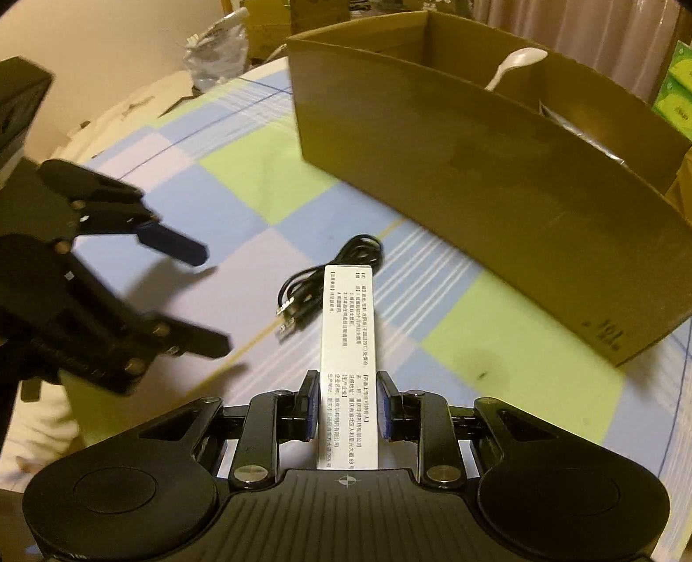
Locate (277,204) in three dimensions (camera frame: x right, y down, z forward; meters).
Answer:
(-0.058, -0.065, 0.270)

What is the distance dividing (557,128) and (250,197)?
0.793ft

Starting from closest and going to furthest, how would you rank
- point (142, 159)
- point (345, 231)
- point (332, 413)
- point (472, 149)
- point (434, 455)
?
point (434, 455) < point (332, 413) < point (472, 149) < point (345, 231) < point (142, 159)

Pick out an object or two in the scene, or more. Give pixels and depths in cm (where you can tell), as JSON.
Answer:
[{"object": "white spoon", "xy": [521, 58], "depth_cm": 22.8}, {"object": "white printed carton", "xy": [348, 348]}]

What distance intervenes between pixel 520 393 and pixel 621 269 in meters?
0.097

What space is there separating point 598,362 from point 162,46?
1946mm

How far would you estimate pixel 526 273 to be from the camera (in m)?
0.199

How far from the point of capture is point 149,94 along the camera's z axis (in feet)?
3.871

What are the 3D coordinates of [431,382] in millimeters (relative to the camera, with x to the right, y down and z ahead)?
(50, 59, 183)

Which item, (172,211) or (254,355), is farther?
(172,211)

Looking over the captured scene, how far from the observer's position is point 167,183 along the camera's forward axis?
299 mm

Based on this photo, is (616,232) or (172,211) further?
(172,211)

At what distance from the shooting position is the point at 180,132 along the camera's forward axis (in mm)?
362

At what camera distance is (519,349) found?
19.1 centimetres

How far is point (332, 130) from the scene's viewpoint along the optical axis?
0.805 feet

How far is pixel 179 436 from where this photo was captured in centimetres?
6.9

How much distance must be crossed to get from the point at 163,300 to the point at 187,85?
1.397 metres

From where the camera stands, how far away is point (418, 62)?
0.333 metres
